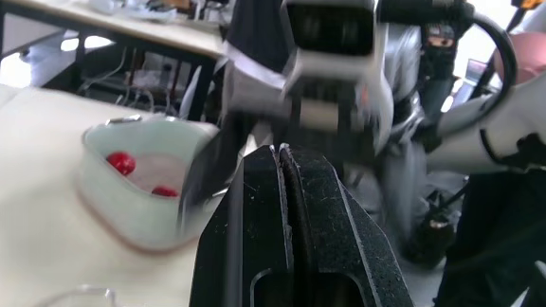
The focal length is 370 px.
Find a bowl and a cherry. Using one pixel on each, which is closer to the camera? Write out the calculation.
Bowl: pixel (142, 218), depth ≈ 34.3 cm
Cherry: pixel (121, 161), depth ≈ 41.3 cm
Comparison: 34.3 < 41.3
Answer: bowl
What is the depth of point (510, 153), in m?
0.285
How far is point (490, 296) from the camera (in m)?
0.967
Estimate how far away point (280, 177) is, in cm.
7.4
